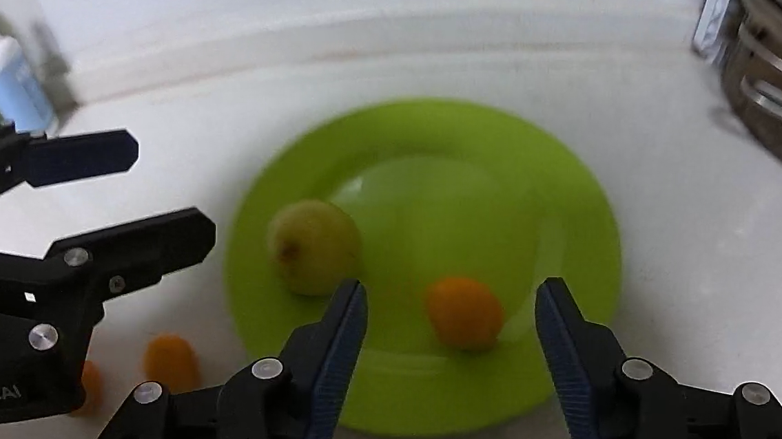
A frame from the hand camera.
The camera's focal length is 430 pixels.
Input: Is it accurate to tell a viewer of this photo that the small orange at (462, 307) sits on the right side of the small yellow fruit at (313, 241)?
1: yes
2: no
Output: 1
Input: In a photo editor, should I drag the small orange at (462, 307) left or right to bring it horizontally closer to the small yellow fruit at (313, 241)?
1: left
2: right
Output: 1
